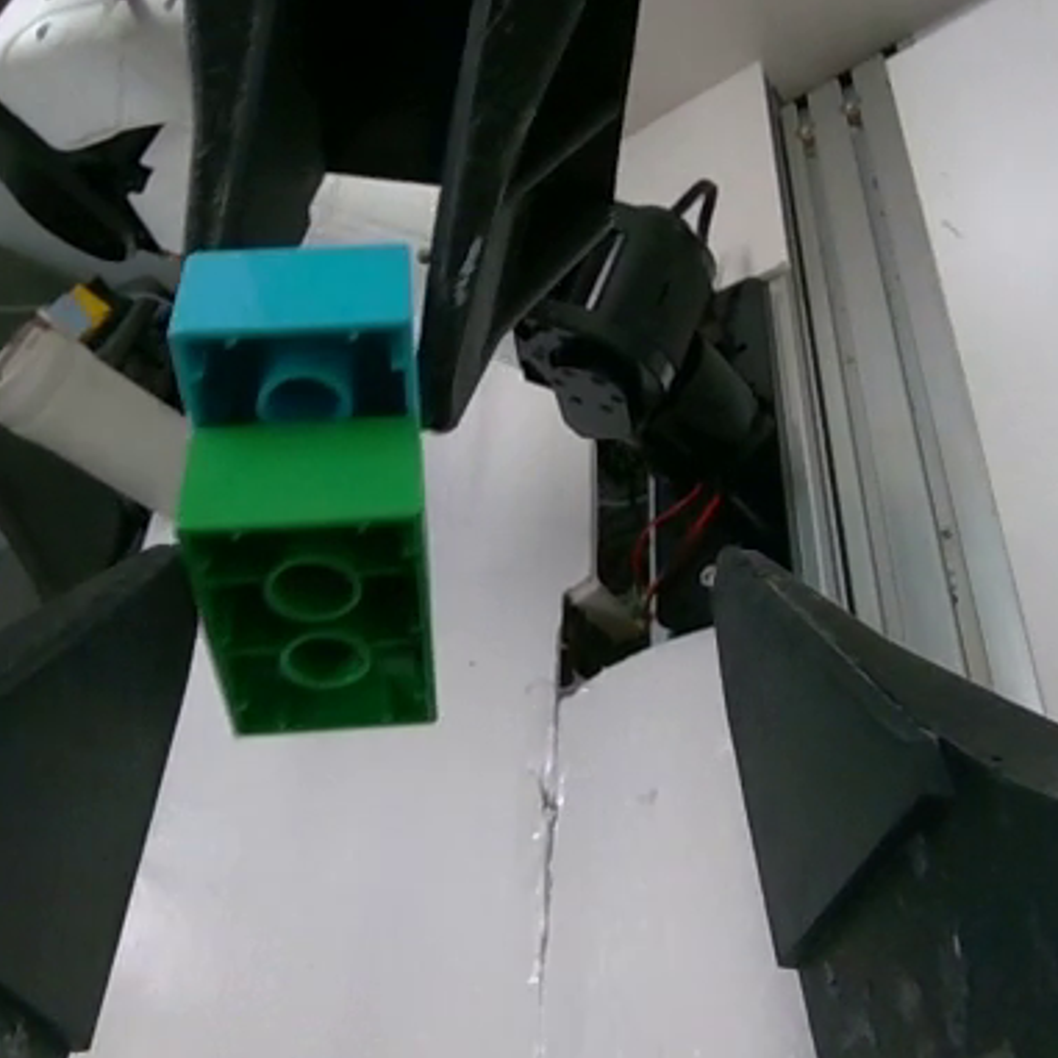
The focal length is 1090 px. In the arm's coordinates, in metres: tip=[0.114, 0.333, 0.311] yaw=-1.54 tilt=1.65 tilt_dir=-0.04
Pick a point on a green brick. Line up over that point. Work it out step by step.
Green brick: at (312, 592)
Spot straight below the gripper: (450, 571)
Gap right in the picture: about -0.017 m
Gap up in the picture: about -0.001 m
Picture right, in the arm's axes = (cos(yaw), sin(yaw)) = (cos(-1.54), sin(-1.54)) = (0.031, -1.000)
Picture up, in the arm's axes = (-sin(yaw), cos(yaw)) = (1.000, 0.031)
Move = gap right * picture right + gap up * picture up = -0.017 * (0.031, -1.000) + (-0.001) * (1.000, 0.031) = (-0.002, 0.017) m
New position = tip + move = (0.114, 0.333) + (-0.002, 0.017) = (0.112, 0.350) m
Distance to move = sqrt((-0.002)^2 + 0.017^2) = 0.017 m
Already lined up (within 0.02 m)? 0.017 < 0.02, so yes
